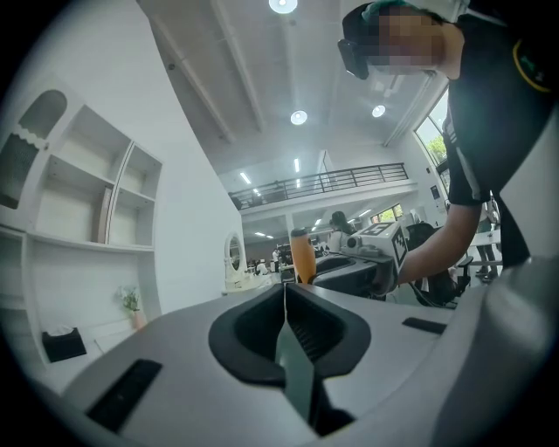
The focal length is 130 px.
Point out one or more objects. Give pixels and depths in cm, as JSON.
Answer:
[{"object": "handle", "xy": [302, 257], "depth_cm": 14.8}]

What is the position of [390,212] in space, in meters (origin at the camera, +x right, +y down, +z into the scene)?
(5.293, -0.420, 5.309)

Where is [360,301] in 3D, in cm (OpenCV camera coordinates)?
(4.6, 4.7, 6.4)

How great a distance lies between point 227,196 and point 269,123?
3.53 m

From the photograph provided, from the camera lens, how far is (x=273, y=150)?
4698mm

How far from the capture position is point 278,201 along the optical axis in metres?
4.63

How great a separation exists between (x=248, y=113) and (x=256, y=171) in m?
2.15

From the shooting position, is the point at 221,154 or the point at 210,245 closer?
the point at 210,245

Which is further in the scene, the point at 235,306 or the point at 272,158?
the point at 272,158

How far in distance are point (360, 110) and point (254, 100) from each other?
3.86 meters

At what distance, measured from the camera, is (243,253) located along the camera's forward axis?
2.43 meters

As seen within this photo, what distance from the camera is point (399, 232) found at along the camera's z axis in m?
0.17

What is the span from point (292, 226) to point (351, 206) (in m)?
2.42

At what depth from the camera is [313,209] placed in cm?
441.6

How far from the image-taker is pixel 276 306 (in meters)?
0.09

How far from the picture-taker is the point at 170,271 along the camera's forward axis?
0.83m

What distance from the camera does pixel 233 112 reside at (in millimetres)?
3602

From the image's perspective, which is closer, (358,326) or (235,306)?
(358,326)
